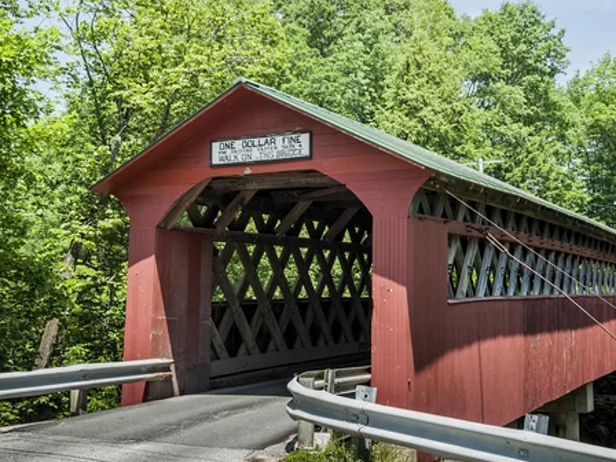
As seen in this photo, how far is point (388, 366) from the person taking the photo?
6848 mm

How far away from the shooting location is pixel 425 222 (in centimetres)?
728

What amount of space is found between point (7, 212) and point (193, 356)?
6.12m

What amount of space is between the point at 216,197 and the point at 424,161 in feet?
13.4

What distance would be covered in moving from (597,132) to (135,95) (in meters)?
29.8

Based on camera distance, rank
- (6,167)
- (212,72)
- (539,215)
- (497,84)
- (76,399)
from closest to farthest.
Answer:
(76,399)
(539,215)
(6,167)
(212,72)
(497,84)

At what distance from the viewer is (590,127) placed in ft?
129

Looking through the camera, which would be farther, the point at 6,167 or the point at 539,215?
the point at 6,167

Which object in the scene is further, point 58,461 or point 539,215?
point 539,215

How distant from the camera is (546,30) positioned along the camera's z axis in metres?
36.4

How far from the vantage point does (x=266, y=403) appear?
8706 millimetres

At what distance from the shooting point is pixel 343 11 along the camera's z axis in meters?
41.5

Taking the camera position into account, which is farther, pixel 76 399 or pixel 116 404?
pixel 116 404

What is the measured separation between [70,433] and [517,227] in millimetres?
6598

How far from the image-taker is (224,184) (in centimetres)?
954

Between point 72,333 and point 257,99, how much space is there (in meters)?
10.8

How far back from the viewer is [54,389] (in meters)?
7.29

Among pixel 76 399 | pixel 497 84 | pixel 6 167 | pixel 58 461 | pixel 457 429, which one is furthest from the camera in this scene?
pixel 497 84

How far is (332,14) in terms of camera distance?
40.5 metres

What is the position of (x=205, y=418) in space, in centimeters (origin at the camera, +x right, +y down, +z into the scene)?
(-111, 204, 759)

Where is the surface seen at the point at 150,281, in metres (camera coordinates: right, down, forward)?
(-2.00, 0.64, 8.94)

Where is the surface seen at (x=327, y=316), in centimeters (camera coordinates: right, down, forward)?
(41, 176, 1440)

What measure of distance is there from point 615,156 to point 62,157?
31824 millimetres
